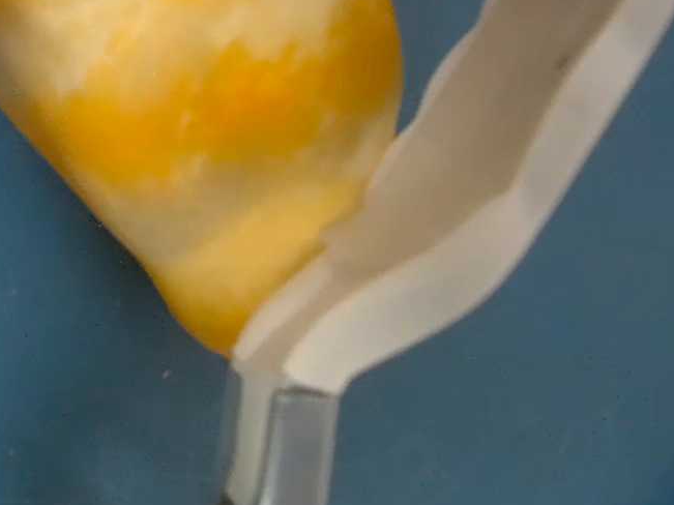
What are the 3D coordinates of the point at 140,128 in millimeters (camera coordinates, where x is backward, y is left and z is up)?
(-81, 23, 14)

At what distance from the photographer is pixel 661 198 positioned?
181 millimetres

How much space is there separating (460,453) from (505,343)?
0.076 ft

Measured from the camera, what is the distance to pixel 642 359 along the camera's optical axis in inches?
7.38

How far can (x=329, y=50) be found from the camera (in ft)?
0.296

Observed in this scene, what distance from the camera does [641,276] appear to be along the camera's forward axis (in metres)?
0.182

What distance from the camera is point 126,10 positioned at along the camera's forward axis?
0.078 m

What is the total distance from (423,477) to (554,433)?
3.3 centimetres

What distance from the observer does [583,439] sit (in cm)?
18.2

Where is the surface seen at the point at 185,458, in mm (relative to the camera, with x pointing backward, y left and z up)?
(-128, 27, -36)

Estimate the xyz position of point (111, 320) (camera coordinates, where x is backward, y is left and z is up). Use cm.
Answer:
(-11.6, 3.8, -1.1)

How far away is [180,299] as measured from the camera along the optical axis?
98 millimetres

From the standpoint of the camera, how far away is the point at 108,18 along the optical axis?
7.7 centimetres

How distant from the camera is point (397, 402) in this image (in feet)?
0.500
